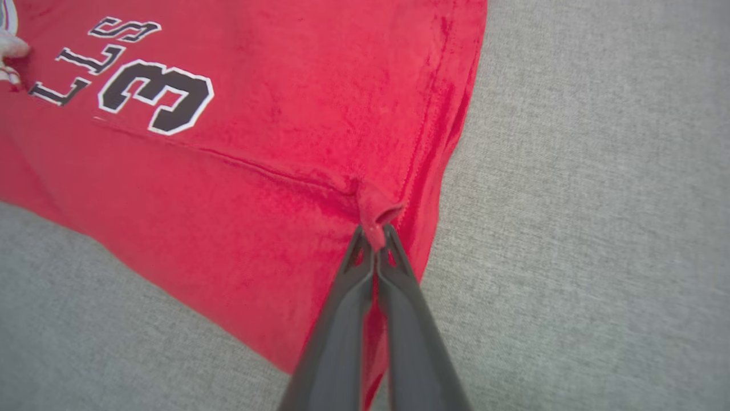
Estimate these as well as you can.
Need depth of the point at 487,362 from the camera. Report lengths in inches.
Roughly 4.3 in from the viewpoint.
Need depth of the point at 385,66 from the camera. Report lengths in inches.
Roughly 6.1 in from the viewpoint.
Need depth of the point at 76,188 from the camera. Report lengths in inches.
Roughly 6.0 in from the viewpoint.
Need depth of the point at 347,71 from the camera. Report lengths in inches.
Roughly 6.2 in from the viewpoint.
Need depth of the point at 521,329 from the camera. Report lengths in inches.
Roughly 4.4 in from the viewpoint.
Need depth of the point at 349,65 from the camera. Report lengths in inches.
Roughly 6.2 in from the viewpoint.
